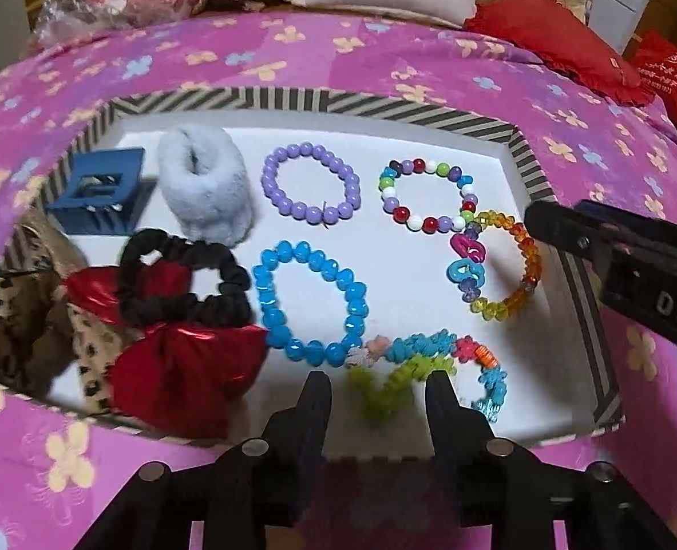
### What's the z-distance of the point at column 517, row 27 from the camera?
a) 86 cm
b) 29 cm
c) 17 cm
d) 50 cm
d

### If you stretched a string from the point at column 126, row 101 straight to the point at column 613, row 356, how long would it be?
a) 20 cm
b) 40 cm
b

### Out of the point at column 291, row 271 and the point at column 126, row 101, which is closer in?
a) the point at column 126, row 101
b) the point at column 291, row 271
b

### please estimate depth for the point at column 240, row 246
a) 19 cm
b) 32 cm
a

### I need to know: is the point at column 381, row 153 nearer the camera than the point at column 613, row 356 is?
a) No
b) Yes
a

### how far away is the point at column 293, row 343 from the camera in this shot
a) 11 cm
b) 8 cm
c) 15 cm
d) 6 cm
c

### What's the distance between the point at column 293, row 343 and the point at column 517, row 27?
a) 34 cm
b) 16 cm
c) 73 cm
c

